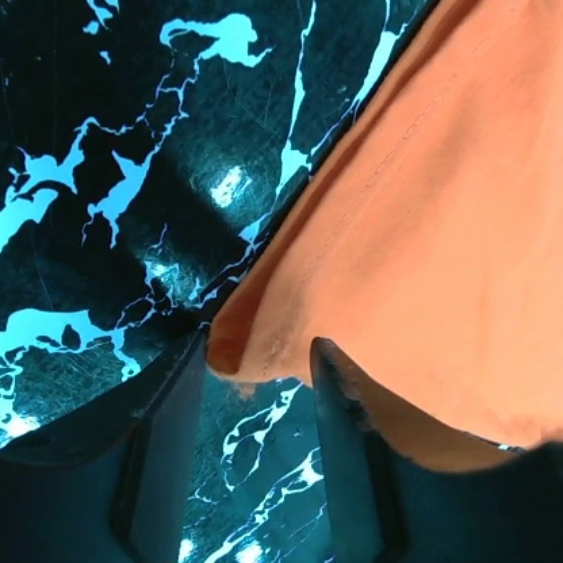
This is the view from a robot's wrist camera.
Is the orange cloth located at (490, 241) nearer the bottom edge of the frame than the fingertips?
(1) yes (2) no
2
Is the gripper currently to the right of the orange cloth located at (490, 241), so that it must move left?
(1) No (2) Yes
1
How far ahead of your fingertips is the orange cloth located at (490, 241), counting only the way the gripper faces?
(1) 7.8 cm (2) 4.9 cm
2
